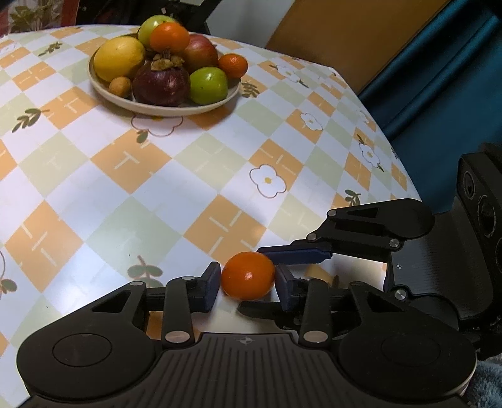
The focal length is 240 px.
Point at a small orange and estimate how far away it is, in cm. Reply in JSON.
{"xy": [248, 279], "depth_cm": 15.0}
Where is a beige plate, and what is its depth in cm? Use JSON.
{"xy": [163, 110], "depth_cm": 19.3}
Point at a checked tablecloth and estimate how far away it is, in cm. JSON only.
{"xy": [125, 188], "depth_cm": 17.4}
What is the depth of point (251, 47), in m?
0.395
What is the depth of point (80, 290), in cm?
12.7
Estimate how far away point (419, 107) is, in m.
0.462
